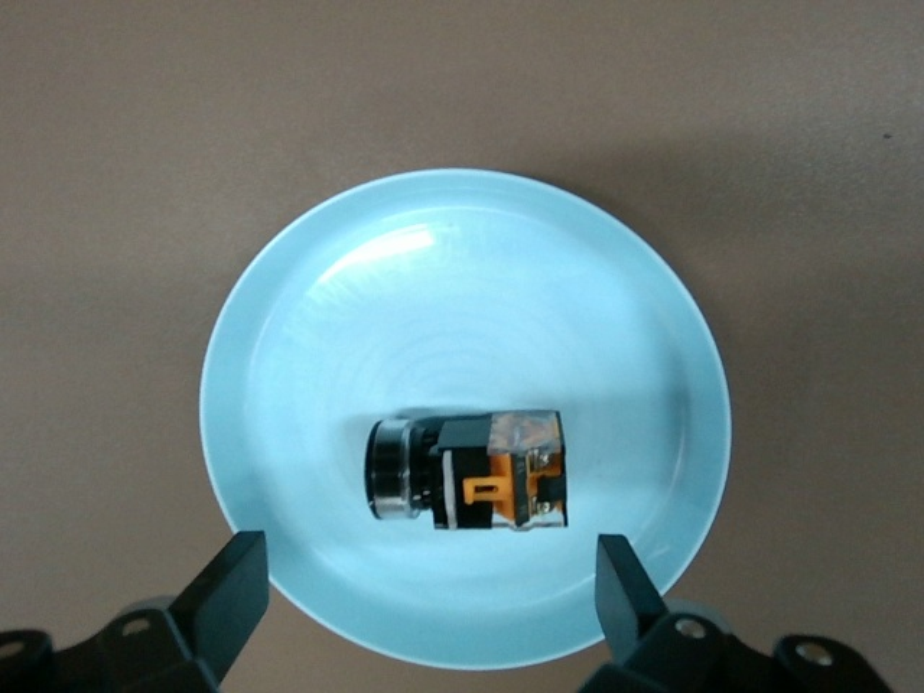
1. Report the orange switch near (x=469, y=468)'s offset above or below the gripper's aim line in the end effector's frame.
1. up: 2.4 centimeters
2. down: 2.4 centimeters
1.
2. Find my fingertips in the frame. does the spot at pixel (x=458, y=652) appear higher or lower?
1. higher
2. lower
2.
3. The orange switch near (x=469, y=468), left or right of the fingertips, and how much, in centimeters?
Right: 1.1 centimeters
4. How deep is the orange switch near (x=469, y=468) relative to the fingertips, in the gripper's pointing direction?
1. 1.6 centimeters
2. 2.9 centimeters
1.
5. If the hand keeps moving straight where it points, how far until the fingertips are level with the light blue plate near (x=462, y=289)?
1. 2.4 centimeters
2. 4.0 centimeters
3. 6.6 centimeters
2.
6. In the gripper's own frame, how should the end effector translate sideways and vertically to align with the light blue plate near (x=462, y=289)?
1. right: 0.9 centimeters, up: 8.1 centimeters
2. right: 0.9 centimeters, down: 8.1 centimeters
1.
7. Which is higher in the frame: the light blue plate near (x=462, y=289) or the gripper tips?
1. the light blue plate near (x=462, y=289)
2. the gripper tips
1.
